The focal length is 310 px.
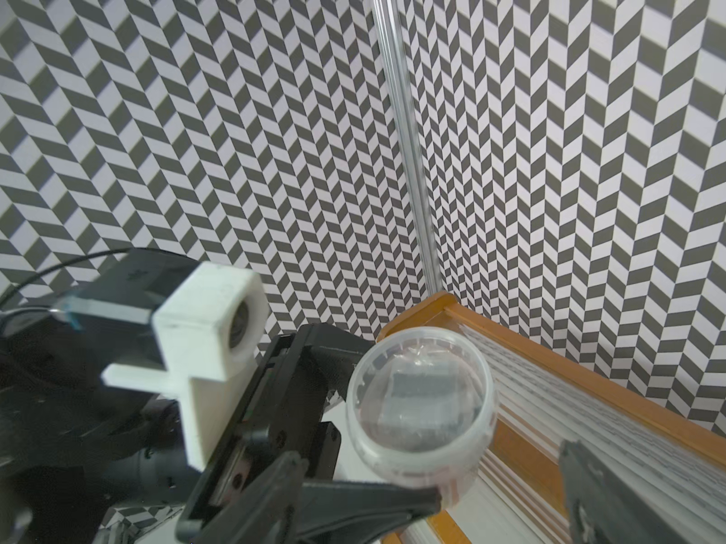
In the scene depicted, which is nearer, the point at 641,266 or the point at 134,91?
the point at 641,266

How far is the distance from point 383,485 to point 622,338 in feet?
1.352

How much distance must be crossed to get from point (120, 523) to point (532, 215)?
0.818m

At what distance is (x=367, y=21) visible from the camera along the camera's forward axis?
52.6 cm

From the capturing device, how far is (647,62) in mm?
248

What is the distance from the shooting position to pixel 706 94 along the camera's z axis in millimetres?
222

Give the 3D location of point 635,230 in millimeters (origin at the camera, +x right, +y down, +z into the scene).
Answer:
(306, -44, 305)

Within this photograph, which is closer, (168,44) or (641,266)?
(641,266)

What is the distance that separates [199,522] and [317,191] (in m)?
0.506

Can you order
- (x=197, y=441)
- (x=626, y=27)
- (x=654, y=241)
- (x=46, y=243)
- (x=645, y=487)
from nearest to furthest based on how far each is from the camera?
1. (x=197, y=441)
2. (x=645, y=487)
3. (x=626, y=27)
4. (x=654, y=241)
5. (x=46, y=243)

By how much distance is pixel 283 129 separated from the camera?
52.6cm

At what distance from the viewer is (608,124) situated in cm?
29.2

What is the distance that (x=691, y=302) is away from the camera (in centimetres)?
28.1

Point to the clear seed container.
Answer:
(420,405)

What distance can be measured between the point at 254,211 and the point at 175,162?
0.118m

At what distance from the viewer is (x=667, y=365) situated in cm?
32.4

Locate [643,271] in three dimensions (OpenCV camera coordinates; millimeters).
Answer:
(326, -1, 312)

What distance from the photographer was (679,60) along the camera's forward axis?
0.753 ft
